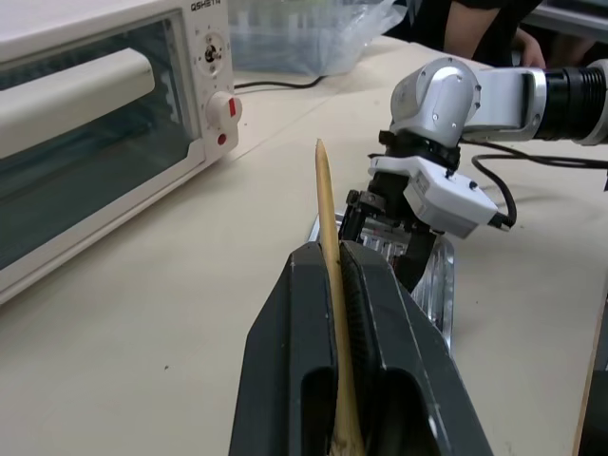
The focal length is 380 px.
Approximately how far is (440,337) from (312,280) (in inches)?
1.01

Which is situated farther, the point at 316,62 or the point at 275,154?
the point at 316,62

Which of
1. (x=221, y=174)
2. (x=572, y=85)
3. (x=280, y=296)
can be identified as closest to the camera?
(x=280, y=296)

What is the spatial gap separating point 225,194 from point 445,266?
0.795ft

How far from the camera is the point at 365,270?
0.08 metres

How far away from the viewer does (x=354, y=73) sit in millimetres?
662

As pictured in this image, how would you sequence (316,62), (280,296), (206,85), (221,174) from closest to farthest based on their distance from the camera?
(280,296), (206,85), (221,174), (316,62)

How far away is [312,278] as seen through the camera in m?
0.07

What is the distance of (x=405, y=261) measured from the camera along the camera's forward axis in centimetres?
29.5

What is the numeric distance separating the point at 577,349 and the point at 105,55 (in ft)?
1.42

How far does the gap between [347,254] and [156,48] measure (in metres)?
0.29

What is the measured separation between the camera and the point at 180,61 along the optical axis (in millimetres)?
325

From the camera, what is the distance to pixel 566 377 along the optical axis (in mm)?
278

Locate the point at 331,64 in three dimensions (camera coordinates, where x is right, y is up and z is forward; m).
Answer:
(0.051, 0.275, 0.622)

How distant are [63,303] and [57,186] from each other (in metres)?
0.10

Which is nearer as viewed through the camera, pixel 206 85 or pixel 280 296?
pixel 280 296

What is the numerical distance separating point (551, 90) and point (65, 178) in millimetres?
390

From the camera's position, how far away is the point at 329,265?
0.09 m

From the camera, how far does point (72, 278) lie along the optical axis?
0.34 metres

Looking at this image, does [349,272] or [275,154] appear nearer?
[349,272]

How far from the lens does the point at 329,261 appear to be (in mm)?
90

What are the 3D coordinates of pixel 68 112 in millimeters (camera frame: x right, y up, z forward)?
(-147, 74, 236)

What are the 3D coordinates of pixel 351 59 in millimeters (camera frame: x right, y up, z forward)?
(85, 288, 632)
